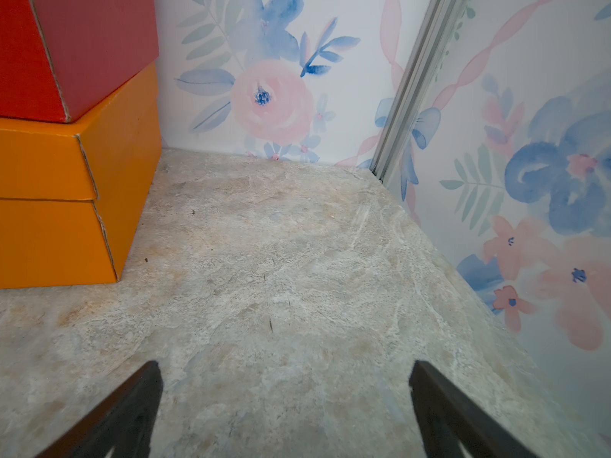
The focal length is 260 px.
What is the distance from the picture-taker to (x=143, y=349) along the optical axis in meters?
0.173

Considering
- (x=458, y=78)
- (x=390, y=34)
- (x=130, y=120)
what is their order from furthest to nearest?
(x=390, y=34), (x=458, y=78), (x=130, y=120)

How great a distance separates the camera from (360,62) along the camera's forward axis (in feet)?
1.426

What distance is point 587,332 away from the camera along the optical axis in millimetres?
254

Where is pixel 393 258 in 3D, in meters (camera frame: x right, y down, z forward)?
(0.104, 0.033, 0.314)

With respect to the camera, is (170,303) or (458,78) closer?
(170,303)

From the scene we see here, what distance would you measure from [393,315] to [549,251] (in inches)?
7.30

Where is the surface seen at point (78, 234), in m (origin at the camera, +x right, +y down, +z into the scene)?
(-0.158, 0.003, 0.170)

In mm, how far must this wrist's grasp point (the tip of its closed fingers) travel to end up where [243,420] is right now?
91

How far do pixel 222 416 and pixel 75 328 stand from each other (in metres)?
0.120

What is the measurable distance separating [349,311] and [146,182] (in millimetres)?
267

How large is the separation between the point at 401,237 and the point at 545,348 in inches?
6.99

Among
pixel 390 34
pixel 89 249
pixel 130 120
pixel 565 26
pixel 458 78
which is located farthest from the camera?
pixel 390 34

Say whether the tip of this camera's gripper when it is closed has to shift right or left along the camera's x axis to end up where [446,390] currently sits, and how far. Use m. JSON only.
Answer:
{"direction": "right", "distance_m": 0.046}

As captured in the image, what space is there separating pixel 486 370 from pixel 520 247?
0.520 feet

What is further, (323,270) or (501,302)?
(501,302)

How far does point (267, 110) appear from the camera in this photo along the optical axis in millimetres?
443

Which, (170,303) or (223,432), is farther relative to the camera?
(170,303)

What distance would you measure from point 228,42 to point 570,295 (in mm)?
506

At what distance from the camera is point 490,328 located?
0.854 feet

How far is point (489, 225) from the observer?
1.129ft

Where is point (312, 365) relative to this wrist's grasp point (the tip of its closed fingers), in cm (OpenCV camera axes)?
(0.9, 4.4, 9.7)

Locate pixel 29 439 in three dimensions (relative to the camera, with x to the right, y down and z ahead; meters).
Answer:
(-0.146, 0.104, 0.127)

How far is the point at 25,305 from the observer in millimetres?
176

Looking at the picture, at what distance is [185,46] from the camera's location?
36.5 cm

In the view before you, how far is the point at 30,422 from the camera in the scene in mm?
132

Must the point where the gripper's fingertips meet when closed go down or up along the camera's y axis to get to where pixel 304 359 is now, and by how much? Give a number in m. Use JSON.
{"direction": "down", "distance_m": 0.041}
